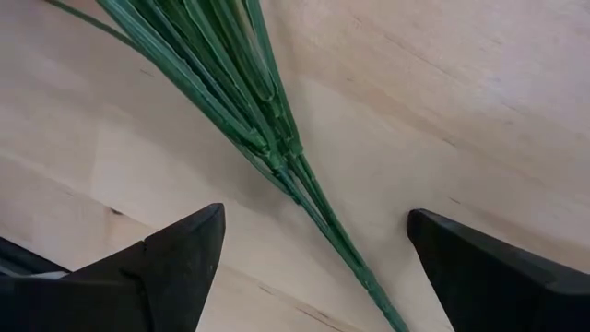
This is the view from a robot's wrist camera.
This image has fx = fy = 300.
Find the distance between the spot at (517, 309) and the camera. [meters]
Approx. 0.064 meters.
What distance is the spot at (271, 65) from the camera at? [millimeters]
Approx. 104 millimeters.
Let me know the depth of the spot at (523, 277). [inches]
Approx. 2.4 inches.
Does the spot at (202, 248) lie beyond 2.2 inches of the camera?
Yes.
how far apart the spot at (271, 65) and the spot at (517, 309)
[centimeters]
Approx. 9.6 centimeters.
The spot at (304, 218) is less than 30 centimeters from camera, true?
Yes.
